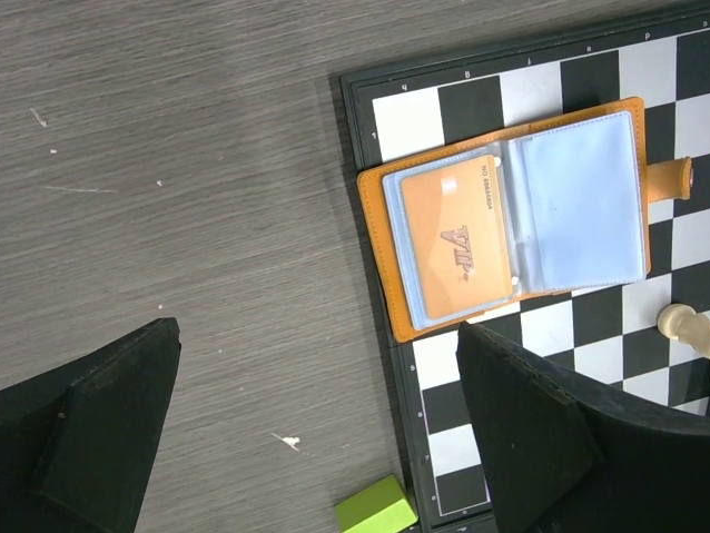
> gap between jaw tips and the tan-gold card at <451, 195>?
approx 147 mm
